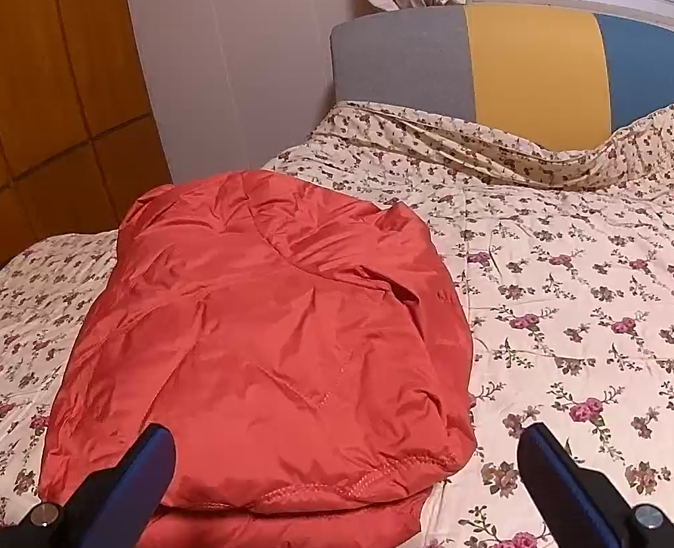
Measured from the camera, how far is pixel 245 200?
1.176 ft

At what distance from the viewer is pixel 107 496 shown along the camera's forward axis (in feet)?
0.23

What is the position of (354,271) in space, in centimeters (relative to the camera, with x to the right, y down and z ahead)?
(1.2, -0.2, 27.8)

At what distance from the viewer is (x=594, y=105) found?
2.961ft

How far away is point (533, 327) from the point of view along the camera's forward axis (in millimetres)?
351

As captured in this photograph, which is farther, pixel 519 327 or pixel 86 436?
pixel 519 327

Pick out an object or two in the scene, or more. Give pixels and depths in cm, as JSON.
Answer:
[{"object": "folded jacket", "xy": [270, 361], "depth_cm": 22.3}, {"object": "bedspread", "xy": [649, 375], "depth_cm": 27.3}]

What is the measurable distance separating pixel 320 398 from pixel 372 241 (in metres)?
0.14

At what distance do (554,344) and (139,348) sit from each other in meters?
0.33

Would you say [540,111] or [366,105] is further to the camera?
[366,105]

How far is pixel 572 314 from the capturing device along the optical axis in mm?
355

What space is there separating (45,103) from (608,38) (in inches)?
71.34

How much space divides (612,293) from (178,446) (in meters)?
0.42

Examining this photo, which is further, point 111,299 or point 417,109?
point 417,109

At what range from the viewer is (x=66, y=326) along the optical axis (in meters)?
0.47

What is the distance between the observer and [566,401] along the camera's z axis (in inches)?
10.75

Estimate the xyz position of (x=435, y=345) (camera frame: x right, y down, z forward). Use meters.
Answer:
(0.059, 0.042, 0.244)

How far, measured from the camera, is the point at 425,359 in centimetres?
23.1
